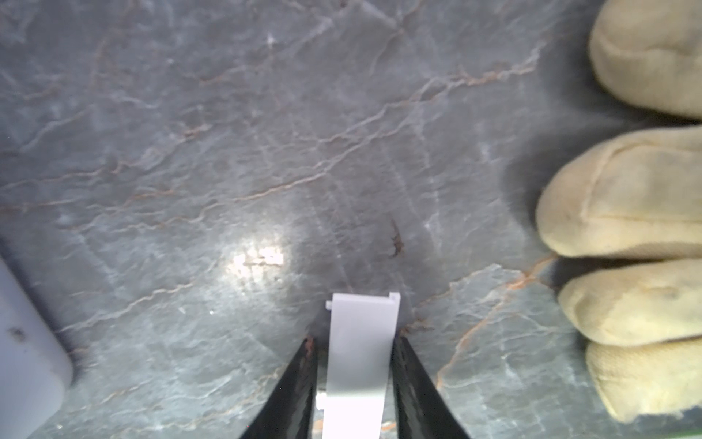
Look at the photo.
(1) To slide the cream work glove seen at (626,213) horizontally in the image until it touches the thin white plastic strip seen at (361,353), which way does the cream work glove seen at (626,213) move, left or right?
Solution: left
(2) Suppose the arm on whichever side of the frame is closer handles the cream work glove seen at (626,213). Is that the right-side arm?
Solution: yes
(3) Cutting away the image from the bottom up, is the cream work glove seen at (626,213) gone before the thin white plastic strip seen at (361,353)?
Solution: no
